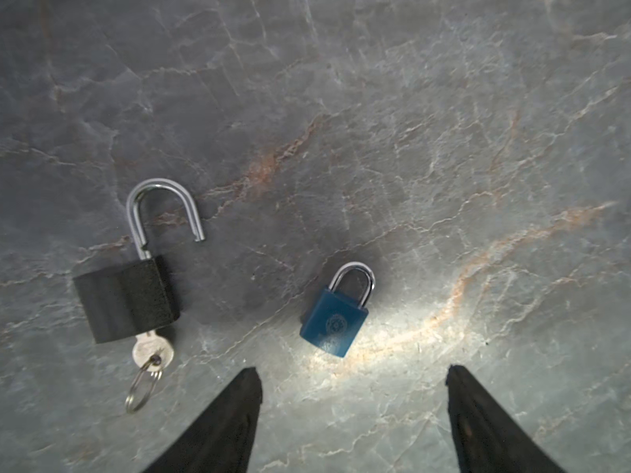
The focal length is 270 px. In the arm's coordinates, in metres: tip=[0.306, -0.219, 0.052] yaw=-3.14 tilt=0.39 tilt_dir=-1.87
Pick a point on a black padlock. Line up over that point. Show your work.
Black padlock: at (127, 298)
Spot straight below the gripper: (337, 342)
Error right in the image ≈ -0.088 m
Error up in the image ≈ 0.024 m
Image right, in the arm's axes = (cos(yaw), sin(yaw)) = (cos(-3.14), sin(-3.14)) = (-1.000, -0.002)
Image up, in the arm's axes = (-sin(yaw), cos(yaw)) = (0.002, -1.000)
Move = error right × image right + error up × image up = -0.088 × (-1.000, -0.002) + 0.024 × (0.002, -1.000) = (0.088, -0.024) m
Target = tip + move = (0.306, -0.219) + (0.088, -0.024) = (0.394, -0.243) m
Distance to move = √(0.088² + (-0.024)²) = 0.091 m
Lined up before the move (within 0.02 m)? 0.091 ≥ 0.02, so no
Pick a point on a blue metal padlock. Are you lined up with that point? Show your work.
Blue metal padlock: at (332, 326)
Spot straight below the gripper: (337, 342)
Error right in the image ≈ -0.003 m
Error up in the image ≈ 0.008 m
Image right, in the arm's axes = (cos(yaw), sin(yaw)) = (cos(-3.14), sin(-3.14)) = (-1.000, -0.002)
Image up, in the arm's axes = (-sin(yaw), cos(yaw)) = (0.002, -1.000)
Move = error right × image right + error up × image up = -0.003 × (-1.000, -0.002) + 0.008 × (0.002, -1.000) = (0.003, -0.008) m
Target = tip + move = (0.306, -0.219) + (0.003, -0.008) = (0.309, -0.227) m
Distance to move = √(0.003² + (-0.008)²) = 0.009 m
Lined up (within 0.02 m)? 0.009 < 0.02, so yes
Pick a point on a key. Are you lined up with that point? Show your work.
Key: at (150, 345)
Spot straight below the gripper: (337, 342)
Error right in the image ≈ -0.085 m
Error up in the image ≈ 0.001 m
Image right, in the arm's axes = (cos(yaw), sin(yaw)) = (cos(-3.14), sin(-3.14)) = (-1.000, -0.002)
Image up, in the arm's axes = (-sin(yaw), cos(yaw)) = (0.002, -1.000)
Move = error right × image right + error up × image up = -0.085 × (-1.000, -0.002) + 0.001 × (0.002, -1.000) = (0.085, -0.001) m
Target = tip + move = (0.306, -0.219) + (0.085, -0.001) = (0.391, -0.220) m
Distance to move = √(0.085² + (-0.001)²) = 0.085 m
Lined up (within 0.02 m)? 0.085 ≥ 0.02, so no
